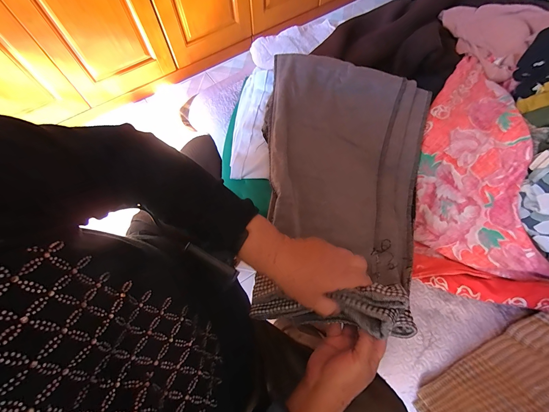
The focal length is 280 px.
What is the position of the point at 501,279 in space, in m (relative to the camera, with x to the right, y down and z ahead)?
(0.361, 0.117, 0.441)

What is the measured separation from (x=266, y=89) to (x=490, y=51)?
506mm

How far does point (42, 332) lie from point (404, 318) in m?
0.35

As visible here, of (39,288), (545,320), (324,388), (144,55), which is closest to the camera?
(39,288)

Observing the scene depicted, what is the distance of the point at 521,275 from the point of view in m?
0.44

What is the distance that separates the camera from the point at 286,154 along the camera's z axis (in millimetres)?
422

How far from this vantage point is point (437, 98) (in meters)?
0.49

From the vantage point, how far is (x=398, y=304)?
0.32m

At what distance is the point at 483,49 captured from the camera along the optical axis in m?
0.61

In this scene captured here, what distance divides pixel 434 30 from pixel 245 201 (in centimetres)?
56.3

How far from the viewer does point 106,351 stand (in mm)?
189

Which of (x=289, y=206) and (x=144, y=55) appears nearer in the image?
(x=289, y=206)

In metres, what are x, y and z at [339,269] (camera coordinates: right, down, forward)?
(0.077, 0.075, 0.327)

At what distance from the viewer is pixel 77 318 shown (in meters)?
0.17

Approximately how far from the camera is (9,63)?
0.87 metres

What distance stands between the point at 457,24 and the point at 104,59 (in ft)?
3.64

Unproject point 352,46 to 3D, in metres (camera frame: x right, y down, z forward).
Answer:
(0.160, -0.326, 0.566)

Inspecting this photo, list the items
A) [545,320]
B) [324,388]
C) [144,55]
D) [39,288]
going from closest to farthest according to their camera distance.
[39,288], [324,388], [545,320], [144,55]

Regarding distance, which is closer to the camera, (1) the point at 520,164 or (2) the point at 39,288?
(2) the point at 39,288

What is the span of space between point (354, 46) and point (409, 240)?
0.41 meters

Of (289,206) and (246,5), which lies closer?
(289,206)

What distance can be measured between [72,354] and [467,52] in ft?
2.68

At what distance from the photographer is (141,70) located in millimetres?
1098
